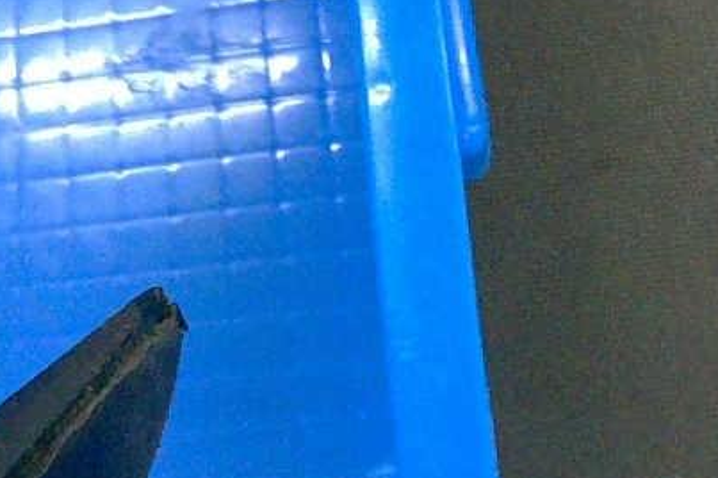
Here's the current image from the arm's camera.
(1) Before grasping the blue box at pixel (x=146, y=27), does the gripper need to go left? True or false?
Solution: True.
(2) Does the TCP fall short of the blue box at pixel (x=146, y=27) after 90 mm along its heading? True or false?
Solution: True.
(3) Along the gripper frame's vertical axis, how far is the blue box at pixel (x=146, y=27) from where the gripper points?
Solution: Down by 35 mm.
